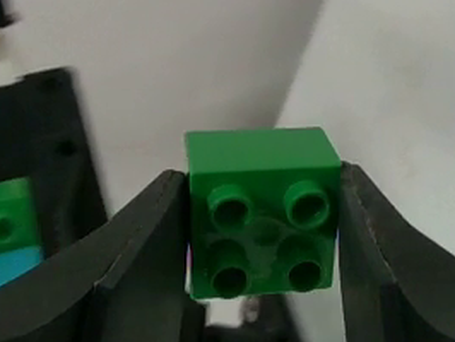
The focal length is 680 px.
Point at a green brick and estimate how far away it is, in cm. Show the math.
Position in the image: (264, 183)
Edges: (262, 131), (268, 293)
Size in the image = √((268 − 262)² + (293 − 131)²) = 162 px
Real size ≈ 3.5 cm
Depth = focal length × real size / size in the image = 680 × 3.5 / 162 = 14.7 cm
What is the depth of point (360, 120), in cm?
54.4
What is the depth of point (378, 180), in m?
0.486
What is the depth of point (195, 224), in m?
0.137
